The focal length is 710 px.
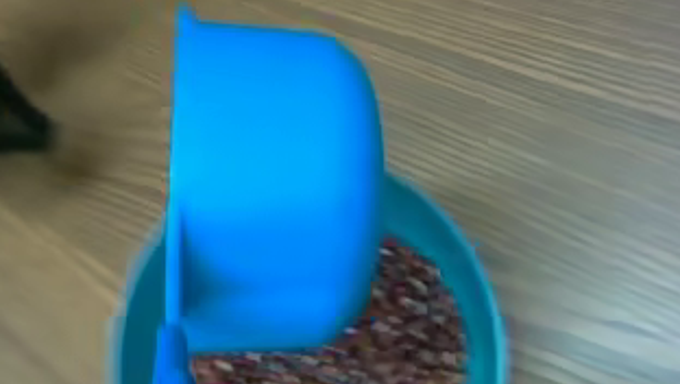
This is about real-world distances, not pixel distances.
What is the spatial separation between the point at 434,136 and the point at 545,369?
0.132m

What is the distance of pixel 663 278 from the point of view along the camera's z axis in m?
0.353

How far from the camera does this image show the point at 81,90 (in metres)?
0.495

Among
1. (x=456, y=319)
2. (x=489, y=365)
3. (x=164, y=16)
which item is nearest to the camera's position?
(x=489, y=365)

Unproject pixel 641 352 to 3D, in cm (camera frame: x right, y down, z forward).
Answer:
(13.1, 7.2, 34.6)

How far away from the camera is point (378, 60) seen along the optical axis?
0.429 metres

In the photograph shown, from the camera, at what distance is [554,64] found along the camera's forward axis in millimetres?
398

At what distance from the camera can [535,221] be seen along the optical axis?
0.377 m

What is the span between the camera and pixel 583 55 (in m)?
0.395

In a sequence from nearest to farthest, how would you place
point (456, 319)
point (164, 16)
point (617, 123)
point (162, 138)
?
1. point (456, 319)
2. point (617, 123)
3. point (162, 138)
4. point (164, 16)

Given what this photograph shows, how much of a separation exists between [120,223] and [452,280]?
23.0 centimetres

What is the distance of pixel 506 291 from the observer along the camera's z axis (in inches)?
14.56

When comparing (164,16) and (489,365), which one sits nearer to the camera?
(489,365)

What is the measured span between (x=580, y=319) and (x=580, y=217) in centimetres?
4.9

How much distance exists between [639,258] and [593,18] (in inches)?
4.99

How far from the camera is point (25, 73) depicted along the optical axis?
520 mm

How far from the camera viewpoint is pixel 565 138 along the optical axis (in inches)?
15.13

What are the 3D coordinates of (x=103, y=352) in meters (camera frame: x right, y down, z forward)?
(-0.149, 0.102, 0.426)

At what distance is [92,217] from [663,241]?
12.89 inches

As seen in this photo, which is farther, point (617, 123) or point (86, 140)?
point (86, 140)

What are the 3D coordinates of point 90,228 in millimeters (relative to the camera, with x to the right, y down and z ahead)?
(-169, 24, 457)

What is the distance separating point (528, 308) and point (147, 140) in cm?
25.6

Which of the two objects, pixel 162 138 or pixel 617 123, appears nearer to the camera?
pixel 617 123
